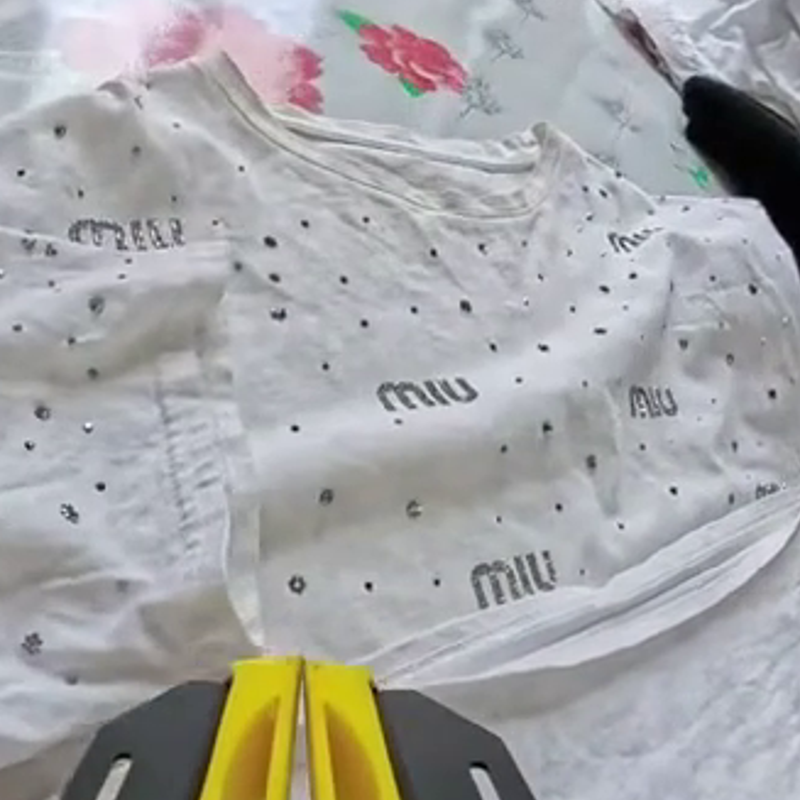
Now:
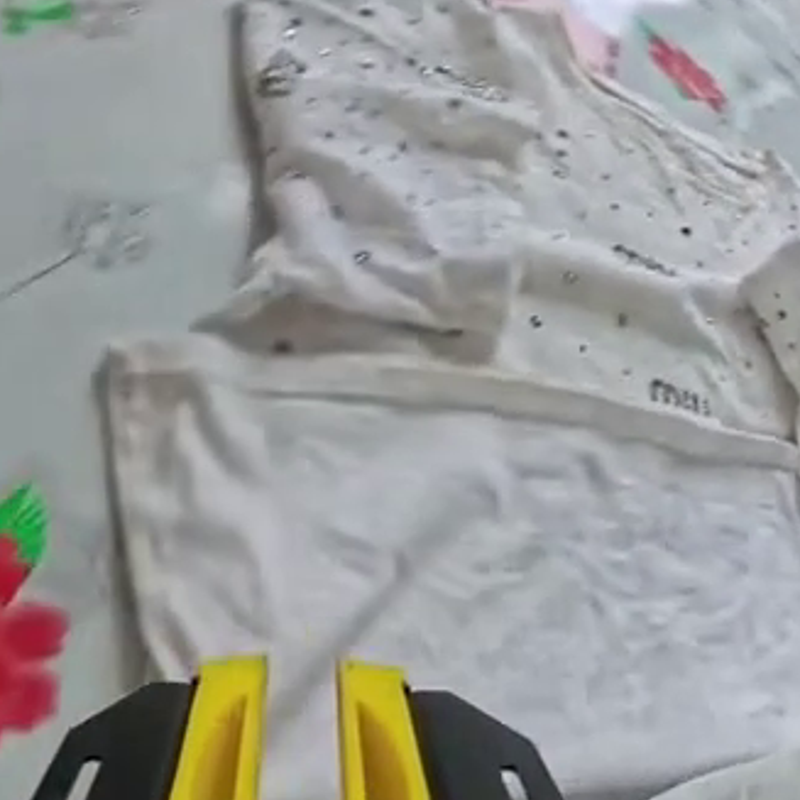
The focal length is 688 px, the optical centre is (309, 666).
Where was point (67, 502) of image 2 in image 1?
out of view
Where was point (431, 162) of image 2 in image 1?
[91, 410]
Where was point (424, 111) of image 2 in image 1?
[55, 340]
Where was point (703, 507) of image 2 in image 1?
[575, 705]
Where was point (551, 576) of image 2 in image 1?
out of view
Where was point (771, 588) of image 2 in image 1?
[677, 742]
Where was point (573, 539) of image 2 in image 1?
out of view
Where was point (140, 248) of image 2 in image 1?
out of view
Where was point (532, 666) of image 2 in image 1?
out of view
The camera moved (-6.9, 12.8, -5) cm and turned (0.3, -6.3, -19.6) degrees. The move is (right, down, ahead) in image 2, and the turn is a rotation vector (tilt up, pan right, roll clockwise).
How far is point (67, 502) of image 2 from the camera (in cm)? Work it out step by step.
Same point in image 1: out of view, so can't triangulate
Depth by eye ≈ 20.6 cm
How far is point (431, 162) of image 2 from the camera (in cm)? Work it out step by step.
Same point in image 1: (91, 410)
Lens distortion: too large to triangulate
Depth by eye ≈ 25.2 cm
